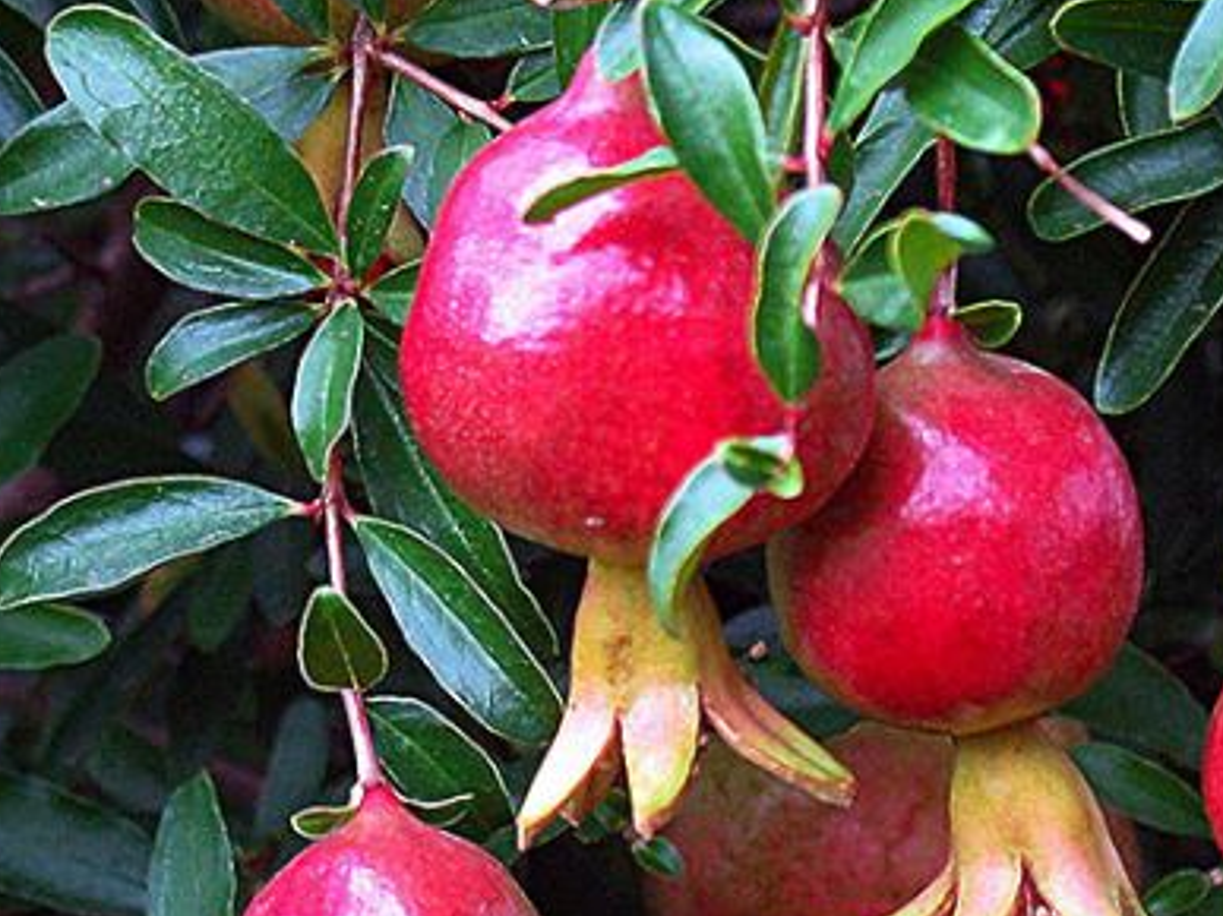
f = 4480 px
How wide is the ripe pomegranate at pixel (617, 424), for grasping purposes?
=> 57 mm
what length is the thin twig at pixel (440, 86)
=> 25 mm
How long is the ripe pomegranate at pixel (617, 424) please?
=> 94 mm
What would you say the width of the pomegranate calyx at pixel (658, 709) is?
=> 40 mm
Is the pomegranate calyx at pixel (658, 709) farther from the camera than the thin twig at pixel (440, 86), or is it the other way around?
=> the thin twig
